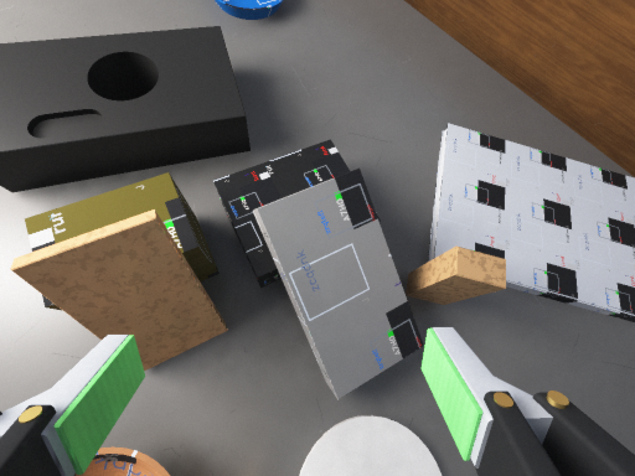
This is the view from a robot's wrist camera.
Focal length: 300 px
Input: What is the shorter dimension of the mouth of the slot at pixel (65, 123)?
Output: 0.8 inches
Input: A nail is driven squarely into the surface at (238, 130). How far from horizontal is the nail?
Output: 0°
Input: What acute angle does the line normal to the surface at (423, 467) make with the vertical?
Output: 0°
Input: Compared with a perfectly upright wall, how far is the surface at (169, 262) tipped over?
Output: 29°
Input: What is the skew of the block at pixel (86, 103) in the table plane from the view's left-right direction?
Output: 17°
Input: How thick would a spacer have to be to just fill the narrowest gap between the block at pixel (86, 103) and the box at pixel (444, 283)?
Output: 7.2 inches
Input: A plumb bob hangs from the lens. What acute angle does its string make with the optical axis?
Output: 22°
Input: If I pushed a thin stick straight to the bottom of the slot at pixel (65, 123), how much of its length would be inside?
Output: 0.2 inches
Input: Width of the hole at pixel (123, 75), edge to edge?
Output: 2.1 inches
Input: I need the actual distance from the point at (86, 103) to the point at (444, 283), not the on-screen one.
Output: 11.5 inches
